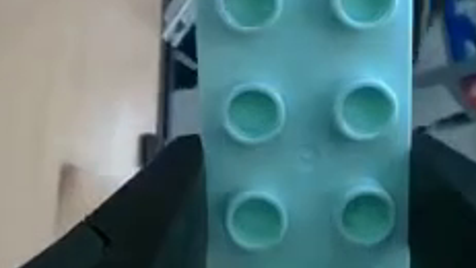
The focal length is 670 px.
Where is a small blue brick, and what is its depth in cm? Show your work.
Pixel: (306, 13)
Opposite edges: (202, 145), (409, 145)
Apparent span = 409 − 202 = 207 px
Actual span ≈ 3.1 cm
Distance = focal length × actual span / apparent span = 670 × 3.1 / 207 = 10.0 cm
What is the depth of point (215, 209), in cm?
10.0
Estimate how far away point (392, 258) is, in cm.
10.1
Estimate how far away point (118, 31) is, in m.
0.515
